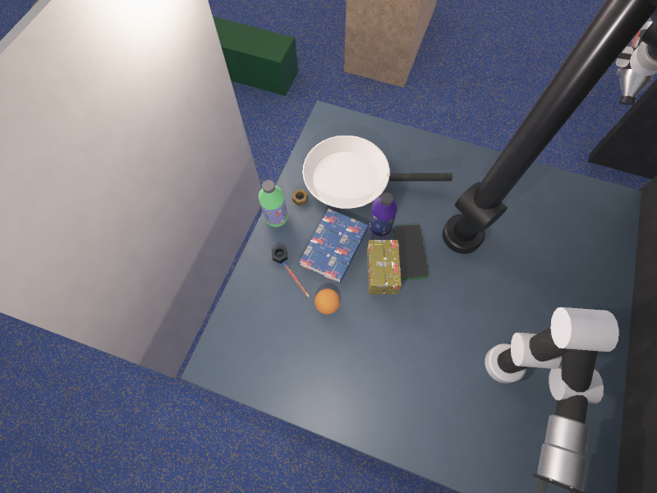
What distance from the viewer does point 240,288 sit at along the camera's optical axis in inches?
42.77

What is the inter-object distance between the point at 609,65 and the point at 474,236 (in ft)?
1.654

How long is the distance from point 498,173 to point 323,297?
1.544 feet

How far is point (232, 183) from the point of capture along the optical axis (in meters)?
1.701

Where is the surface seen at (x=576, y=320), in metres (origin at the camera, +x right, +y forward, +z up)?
(0.381, 0.654, -0.113)

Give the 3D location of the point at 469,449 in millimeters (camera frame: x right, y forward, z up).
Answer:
(307, 930, -443)

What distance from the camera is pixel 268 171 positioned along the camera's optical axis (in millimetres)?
2184

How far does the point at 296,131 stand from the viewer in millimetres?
2288

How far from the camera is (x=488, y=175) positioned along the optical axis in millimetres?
901

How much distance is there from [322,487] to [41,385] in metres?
1.219

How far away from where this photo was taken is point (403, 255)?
1.111 meters

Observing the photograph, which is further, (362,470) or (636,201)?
(362,470)

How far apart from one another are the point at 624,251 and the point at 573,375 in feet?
1.761

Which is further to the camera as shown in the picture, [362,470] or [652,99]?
[652,99]

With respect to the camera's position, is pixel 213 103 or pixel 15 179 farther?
pixel 213 103

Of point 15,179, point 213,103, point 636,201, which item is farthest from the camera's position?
point 213,103

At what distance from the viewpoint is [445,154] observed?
125.1cm

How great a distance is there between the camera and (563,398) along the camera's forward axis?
0.816 m

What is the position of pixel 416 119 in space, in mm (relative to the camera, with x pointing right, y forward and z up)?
(478, 2312, 688)

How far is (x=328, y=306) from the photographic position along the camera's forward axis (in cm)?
101.2

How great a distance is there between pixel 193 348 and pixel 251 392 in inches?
36.62

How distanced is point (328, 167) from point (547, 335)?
28.62 inches

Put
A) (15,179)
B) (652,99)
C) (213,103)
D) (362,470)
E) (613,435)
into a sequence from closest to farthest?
(15,179), (613,435), (213,103), (362,470), (652,99)
